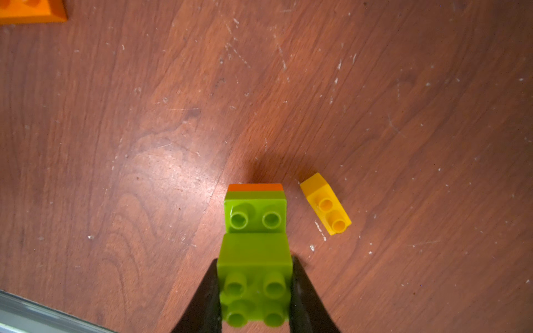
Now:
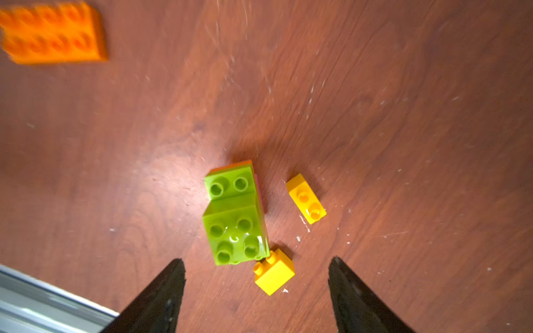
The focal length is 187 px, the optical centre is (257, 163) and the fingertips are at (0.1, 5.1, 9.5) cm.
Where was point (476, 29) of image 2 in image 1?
out of view
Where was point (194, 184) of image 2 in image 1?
[187, 184]
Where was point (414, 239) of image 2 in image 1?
[448, 248]
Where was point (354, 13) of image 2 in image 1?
out of view
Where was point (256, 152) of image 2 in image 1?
[265, 146]
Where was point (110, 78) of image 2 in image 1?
[72, 46]
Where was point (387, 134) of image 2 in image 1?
[429, 125]
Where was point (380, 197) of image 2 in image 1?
[412, 201]
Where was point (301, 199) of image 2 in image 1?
[322, 207]
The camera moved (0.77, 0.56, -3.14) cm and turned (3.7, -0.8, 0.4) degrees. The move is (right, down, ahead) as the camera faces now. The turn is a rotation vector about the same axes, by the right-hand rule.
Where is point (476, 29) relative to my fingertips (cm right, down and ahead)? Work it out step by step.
Same point in image 1: out of view, so can't triangulate
Estimated depth ≈ 13.6 cm
Right of the camera ≈ 16.0 cm
Down from the camera ≈ -9.0 cm
From the fingertips = (right, down, depth) - fingertips = (16.0, -9.0, 13.6) - (0.1, 5.1, 9.5) = (15.9, -14.1, 4.1) cm
Between the fingers? no
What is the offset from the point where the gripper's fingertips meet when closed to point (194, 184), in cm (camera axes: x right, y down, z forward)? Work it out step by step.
Same point in image 1: (187, 184)
Lens distortion: small
With the camera's turn undone = (187, 184) rotated by (-3.7, 0.8, -0.4) degrees = (190, 197)
Shift in y = 197 - 184 = 13 px
Pixels from centre = 197 - 163 = 34 px
Depth = (focal length · move down - pixels from centre · move ahead) / shift = (187 · 0.56 - 34 · (-3.14)) / 13 = (104.72 - (-106.76)) / 13 = 211.48 / 13 = 16.3 cm
Right of the camera = (x - centre x) · depth / focal length = (194 - 257) · 16.3 / 187 = -5.5 cm
Down from the camera = (y - centre y) · depth / focal length = (184 - 163) · 16.3 / 187 = 1.8 cm
From the fingertips = (right, down, depth) - fingertips = (-5.5, 1.8, 16.3) - (0.1, 5.1, 9.5) = (-5.6, -3.3, 6.8) cm
Between the fingers? no
